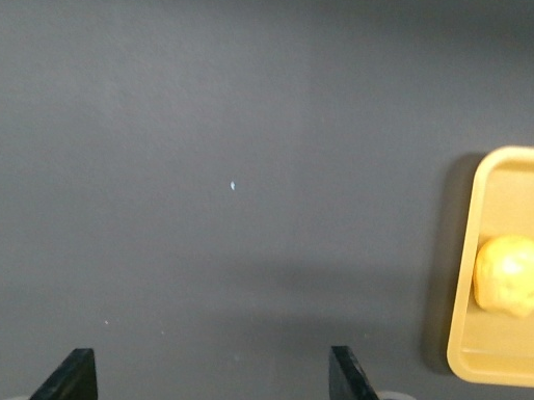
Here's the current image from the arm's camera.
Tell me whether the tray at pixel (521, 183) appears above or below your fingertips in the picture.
In the picture, the tray at pixel (521, 183) is above the fingertips.
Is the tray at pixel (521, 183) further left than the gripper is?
no
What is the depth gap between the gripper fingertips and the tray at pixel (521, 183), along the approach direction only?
It's 0.29 m.
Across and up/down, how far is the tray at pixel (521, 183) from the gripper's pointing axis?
Move 0.33 m right and 0.08 m up.
